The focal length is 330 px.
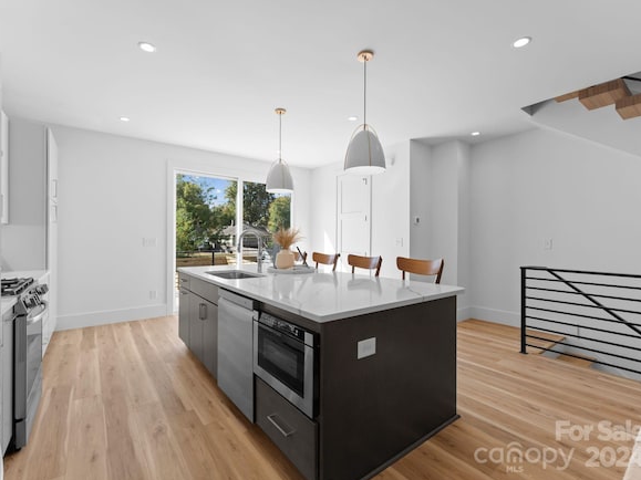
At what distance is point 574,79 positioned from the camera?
2.68 m

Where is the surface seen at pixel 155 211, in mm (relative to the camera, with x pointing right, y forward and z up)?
(-2303, 4548, 394)

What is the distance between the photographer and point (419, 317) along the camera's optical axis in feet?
6.01

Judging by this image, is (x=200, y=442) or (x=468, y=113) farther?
(x=468, y=113)

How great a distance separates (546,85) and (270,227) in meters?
4.31

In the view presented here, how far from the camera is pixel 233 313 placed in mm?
2061

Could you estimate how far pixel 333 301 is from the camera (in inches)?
64.8

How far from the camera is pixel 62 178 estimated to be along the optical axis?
388 centimetres

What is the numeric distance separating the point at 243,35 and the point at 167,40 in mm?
524

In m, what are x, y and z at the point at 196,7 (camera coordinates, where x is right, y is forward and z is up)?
(-0.72, 1.89, 1.35)

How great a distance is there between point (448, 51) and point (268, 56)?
4.24ft

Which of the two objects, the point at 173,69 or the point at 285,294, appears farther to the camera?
the point at 173,69

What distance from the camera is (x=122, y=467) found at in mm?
1648

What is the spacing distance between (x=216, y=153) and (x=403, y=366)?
4.42 meters

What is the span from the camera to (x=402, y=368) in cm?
173

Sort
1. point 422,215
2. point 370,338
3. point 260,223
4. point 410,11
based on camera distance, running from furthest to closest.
point 260,223, point 422,215, point 410,11, point 370,338

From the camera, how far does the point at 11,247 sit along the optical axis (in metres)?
3.03

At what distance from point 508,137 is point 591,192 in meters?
1.18

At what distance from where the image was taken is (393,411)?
5.52ft

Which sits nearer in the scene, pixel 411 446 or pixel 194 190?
pixel 411 446

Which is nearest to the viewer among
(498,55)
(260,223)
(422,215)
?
(498,55)

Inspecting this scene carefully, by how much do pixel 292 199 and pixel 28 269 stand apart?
3.90 meters

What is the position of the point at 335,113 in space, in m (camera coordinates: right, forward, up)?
(0.16, 3.48, 1.34)
